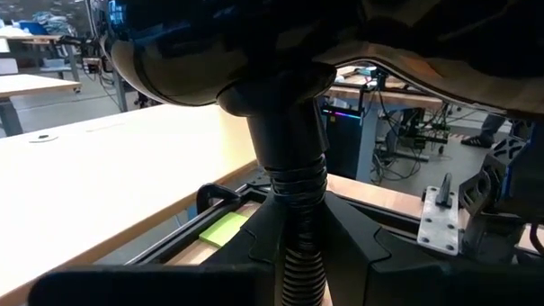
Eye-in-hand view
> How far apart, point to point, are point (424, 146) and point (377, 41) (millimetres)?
approximately 2995 mm
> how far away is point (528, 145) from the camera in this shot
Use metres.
approximately 0.290 m
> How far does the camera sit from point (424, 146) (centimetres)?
approximately 270.7 cm
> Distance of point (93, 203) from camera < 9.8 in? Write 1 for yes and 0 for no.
0
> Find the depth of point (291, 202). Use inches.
approximately 3.6 in
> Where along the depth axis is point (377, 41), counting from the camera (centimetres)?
approximately 6.9 cm
